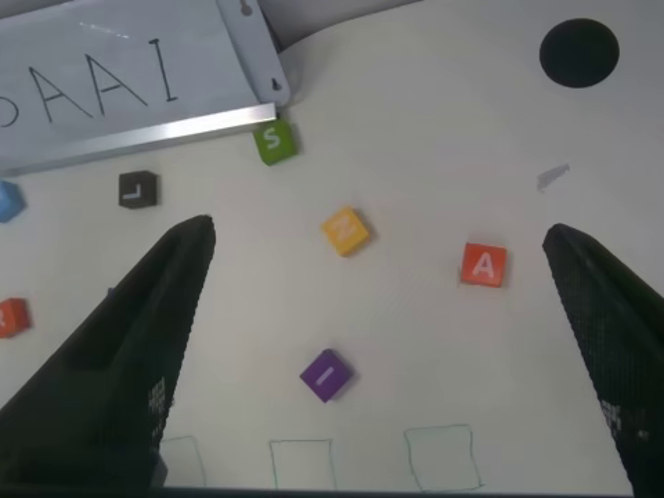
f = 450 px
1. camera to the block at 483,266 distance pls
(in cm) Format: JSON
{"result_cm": 33.4}
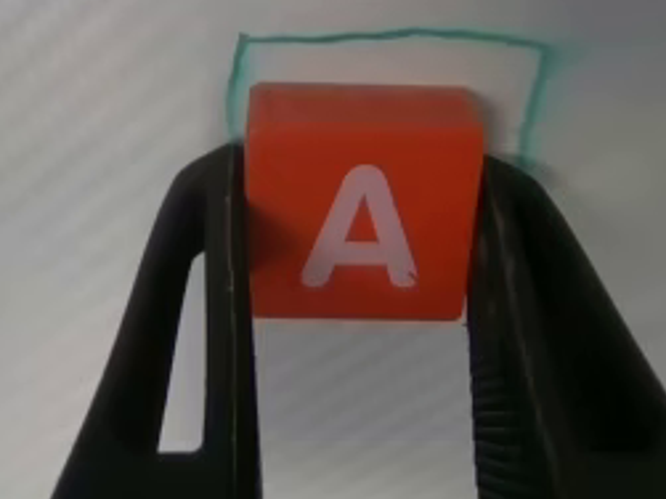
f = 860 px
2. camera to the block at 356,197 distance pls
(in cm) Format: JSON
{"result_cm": 11.1}
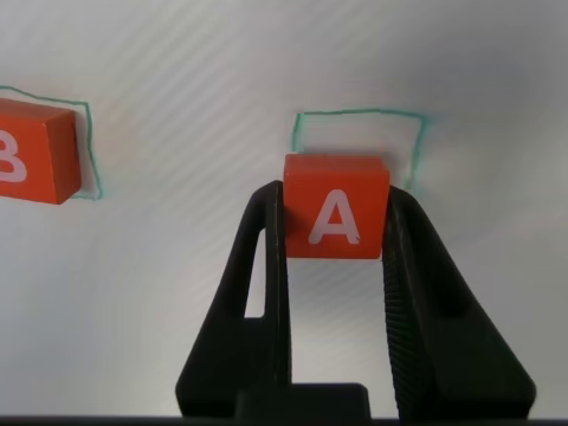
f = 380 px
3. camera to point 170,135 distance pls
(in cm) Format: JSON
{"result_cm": 13.0}
